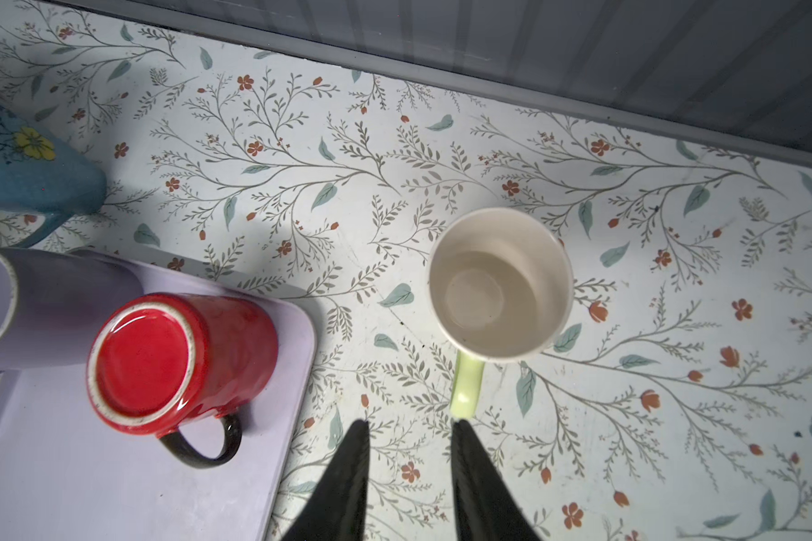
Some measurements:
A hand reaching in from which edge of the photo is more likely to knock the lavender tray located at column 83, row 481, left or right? left
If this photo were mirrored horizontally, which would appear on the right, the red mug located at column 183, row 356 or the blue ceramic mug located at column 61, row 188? the blue ceramic mug
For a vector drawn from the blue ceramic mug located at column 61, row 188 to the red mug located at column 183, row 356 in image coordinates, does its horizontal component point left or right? right
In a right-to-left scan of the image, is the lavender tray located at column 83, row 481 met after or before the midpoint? after
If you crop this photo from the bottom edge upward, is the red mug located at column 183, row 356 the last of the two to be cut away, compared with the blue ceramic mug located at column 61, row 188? no
